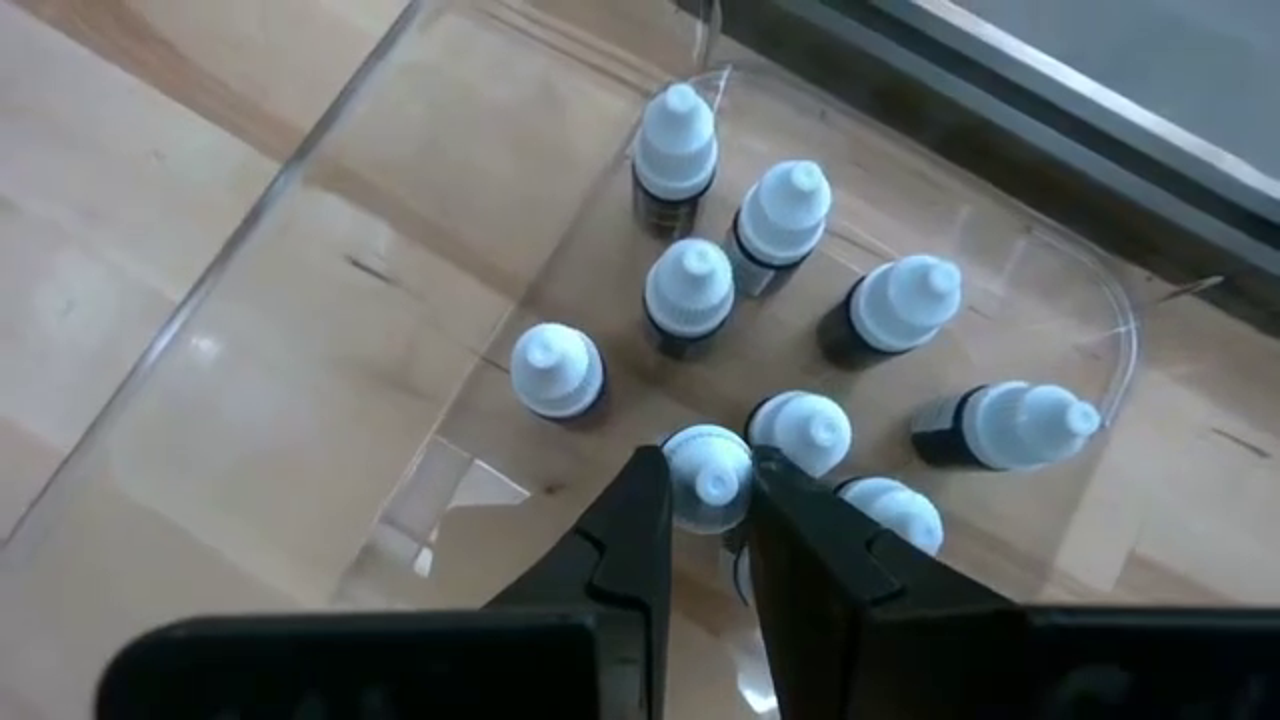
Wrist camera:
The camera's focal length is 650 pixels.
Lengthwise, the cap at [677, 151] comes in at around 1.0 inches.
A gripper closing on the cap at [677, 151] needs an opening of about 0.6 inches.
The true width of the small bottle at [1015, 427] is 0.7 inches.
